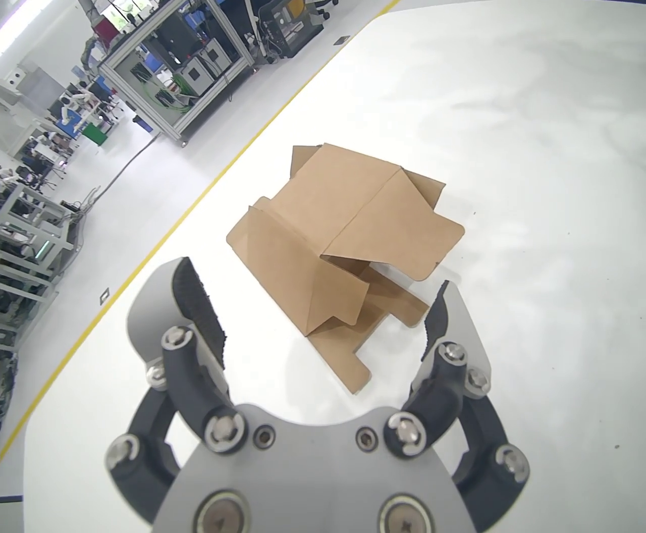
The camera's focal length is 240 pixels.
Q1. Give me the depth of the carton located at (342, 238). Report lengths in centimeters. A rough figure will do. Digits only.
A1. 15

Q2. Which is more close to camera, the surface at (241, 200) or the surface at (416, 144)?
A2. surface at (416, 144)

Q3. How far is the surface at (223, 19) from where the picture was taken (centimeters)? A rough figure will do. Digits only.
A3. 210

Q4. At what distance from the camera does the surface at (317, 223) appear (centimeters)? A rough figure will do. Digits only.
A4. 17

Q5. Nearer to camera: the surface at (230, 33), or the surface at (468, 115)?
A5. surface at (468, 115)

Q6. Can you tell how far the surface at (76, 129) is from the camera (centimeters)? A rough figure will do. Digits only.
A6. 497

